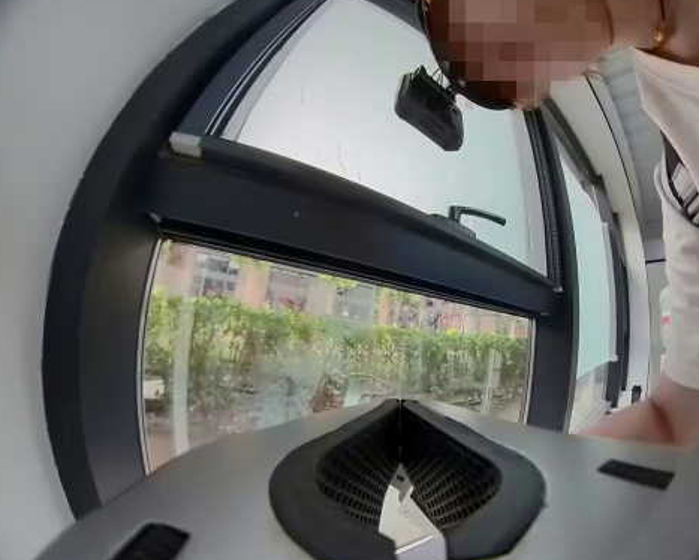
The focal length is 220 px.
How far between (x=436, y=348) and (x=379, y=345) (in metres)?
0.13

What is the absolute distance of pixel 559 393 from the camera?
0.41 meters

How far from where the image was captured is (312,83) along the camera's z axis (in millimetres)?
334

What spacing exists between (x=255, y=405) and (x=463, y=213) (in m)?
0.47

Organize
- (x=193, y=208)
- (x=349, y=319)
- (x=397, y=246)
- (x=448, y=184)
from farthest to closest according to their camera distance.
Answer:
(x=448, y=184) > (x=349, y=319) > (x=397, y=246) > (x=193, y=208)

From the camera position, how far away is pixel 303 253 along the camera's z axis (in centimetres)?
28.7

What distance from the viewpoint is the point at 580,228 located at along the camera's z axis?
854 millimetres

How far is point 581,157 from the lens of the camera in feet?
4.20

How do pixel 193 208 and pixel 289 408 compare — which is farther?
pixel 289 408

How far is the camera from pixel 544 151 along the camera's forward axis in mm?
547

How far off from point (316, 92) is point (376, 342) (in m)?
0.44

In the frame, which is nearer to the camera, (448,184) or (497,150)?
(448,184)

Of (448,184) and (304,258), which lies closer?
(304,258)

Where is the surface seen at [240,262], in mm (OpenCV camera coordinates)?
(-149, -23, 304)

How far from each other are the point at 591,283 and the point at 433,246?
4.622 ft

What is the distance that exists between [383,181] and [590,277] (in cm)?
143.6

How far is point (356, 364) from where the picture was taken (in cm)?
34.7

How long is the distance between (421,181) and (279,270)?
11.52 inches

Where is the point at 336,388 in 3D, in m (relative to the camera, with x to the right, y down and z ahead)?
(-0.025, 0.167, 0.333)

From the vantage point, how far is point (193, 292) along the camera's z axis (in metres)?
0.28

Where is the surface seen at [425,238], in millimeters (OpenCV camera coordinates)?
(107, -60, 306)

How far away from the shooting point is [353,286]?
35.6 cm

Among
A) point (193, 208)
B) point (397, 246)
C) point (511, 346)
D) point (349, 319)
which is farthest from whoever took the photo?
point (511, 346)
